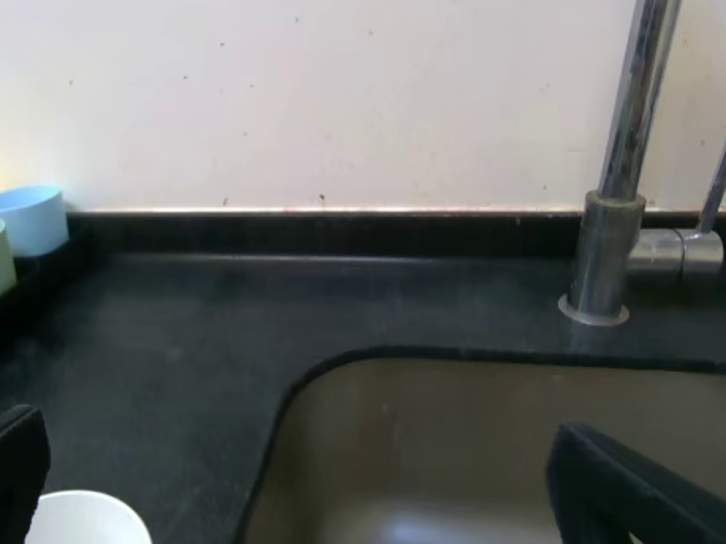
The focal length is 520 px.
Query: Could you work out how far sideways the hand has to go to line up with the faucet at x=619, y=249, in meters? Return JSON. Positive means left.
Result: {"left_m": -0.216}
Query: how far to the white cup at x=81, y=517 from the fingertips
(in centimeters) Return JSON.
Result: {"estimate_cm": 13.5}
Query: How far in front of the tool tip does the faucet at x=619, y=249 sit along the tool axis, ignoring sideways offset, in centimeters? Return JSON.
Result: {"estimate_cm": 25.2}
